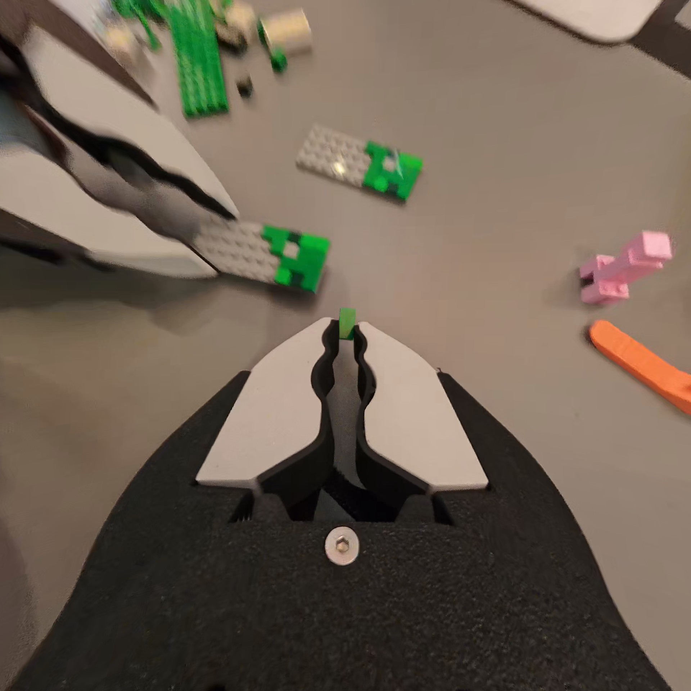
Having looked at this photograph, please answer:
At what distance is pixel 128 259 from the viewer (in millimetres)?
138

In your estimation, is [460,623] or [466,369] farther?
[466,369]

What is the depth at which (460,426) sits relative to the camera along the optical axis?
0.076m

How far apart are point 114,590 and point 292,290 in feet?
0.497

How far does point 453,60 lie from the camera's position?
221 mm

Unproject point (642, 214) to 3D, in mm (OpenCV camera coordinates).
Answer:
(196, -87, 192)

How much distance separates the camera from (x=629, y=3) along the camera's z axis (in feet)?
0.752

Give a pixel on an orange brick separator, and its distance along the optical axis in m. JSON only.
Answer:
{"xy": [643, 358], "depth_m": 0.163}

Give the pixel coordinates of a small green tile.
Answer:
(346, 323)

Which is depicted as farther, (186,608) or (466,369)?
(466,369)

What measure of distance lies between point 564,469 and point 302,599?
0.557 feet

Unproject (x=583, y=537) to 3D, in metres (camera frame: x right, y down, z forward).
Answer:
(0.045, 0.036, 0.054)

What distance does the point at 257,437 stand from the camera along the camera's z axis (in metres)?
0.073

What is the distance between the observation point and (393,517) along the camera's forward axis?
15.0cm

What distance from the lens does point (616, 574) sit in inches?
5.66

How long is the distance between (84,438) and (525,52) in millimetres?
400

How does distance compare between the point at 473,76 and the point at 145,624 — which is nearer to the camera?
the point at 145,624

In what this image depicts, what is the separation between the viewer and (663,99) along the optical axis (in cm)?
21.3

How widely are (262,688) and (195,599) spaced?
1.5cm
